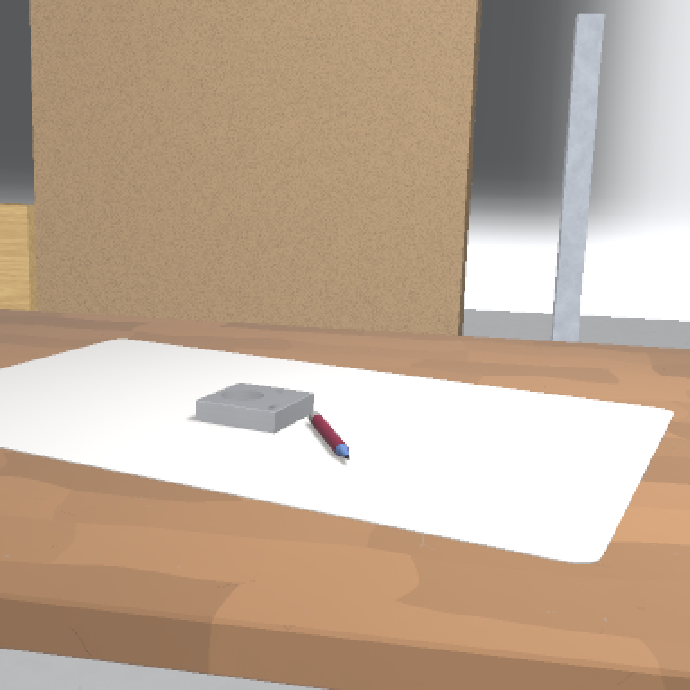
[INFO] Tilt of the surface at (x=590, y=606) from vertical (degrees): 90
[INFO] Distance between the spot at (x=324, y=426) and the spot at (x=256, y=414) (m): 0.054
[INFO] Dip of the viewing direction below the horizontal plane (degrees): 11
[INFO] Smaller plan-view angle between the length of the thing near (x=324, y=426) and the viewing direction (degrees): 15
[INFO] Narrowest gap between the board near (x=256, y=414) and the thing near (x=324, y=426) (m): 0.010
